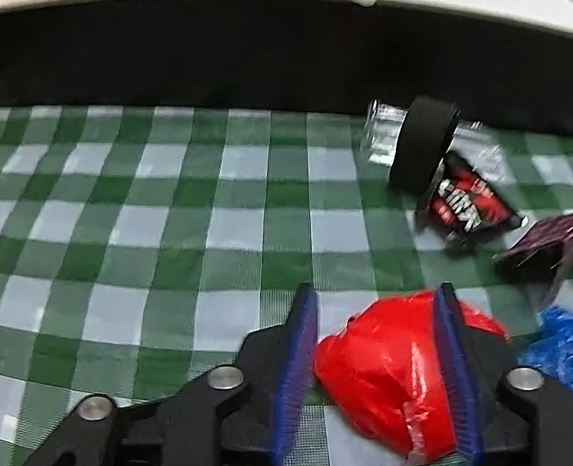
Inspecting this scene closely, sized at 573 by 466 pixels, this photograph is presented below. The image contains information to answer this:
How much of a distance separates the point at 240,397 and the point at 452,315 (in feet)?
0.181

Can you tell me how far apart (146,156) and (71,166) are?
58 millimetres

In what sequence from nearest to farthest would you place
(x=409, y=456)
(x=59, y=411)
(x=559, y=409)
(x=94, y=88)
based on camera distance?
(x=559, y=409), (x=409, y=456), (x=59, y=411), (x=94, y=88)

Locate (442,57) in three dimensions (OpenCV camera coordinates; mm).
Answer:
(106, -122, 274)

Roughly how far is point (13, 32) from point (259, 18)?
0.675 feet

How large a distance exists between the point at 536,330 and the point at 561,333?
30mm

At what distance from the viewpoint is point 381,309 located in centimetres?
18.8

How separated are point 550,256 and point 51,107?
14.77 inches

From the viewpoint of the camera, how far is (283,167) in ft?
0.939

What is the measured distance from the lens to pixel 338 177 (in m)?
0.281

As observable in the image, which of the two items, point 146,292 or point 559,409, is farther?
point 146,292

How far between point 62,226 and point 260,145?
0.145 metres

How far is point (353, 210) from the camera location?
0.259 metres

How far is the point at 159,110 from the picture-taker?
1.042 feet

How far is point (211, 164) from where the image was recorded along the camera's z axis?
287mm

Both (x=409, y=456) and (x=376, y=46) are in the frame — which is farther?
(x=376, y=46)

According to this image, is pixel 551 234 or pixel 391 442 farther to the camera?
pixel 551 234

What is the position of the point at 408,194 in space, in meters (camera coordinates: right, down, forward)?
(0.077, -0.024, 0.270)

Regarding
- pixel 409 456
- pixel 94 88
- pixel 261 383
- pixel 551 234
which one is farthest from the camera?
pixel 94 88

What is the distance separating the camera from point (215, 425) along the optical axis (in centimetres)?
7.1

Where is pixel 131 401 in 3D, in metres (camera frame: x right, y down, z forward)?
(-0.072, 0.075, 0.178)

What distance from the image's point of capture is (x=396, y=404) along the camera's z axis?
6.03 inches

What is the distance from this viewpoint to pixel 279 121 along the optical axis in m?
0.313
